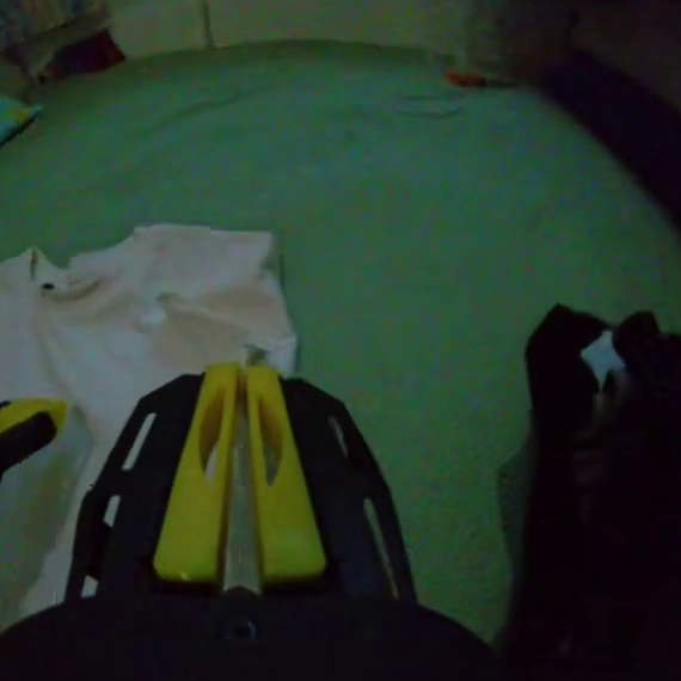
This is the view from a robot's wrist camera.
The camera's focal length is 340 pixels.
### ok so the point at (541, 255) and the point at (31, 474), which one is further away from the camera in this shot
the point at (541, 255)

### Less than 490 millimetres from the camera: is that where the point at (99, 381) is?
yes

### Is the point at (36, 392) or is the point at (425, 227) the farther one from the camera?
the point at (425, 227)

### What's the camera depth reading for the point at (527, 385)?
368 millimetres

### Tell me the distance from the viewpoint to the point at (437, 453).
320 millimetres

